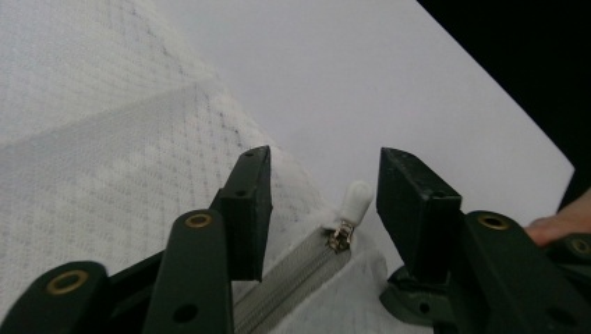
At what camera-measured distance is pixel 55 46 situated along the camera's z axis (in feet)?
0.49

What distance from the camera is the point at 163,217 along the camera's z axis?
0.442ft

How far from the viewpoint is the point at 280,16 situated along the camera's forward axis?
0.24 m

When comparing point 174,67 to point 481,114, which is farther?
point 481,114

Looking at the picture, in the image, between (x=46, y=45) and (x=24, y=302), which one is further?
(x=46, y=45)

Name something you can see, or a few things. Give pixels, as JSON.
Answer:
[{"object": "grey zipper", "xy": [293, 283]}]

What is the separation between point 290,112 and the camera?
19.7 cm

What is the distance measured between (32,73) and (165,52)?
0.06 meters

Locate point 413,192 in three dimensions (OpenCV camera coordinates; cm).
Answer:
(3.1, 0.7, 7.8)

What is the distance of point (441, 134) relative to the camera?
0.816 ft

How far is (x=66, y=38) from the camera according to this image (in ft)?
0.51

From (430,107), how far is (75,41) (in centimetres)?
25.3

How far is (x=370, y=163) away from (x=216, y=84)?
0.11 meters

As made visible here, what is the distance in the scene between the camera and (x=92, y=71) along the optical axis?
0.15 metres

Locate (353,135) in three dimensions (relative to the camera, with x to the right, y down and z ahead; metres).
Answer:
(0.041, -0.021, 0.209)

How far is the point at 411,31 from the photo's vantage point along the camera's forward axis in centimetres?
30.7

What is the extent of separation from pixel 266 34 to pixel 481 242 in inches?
8.00
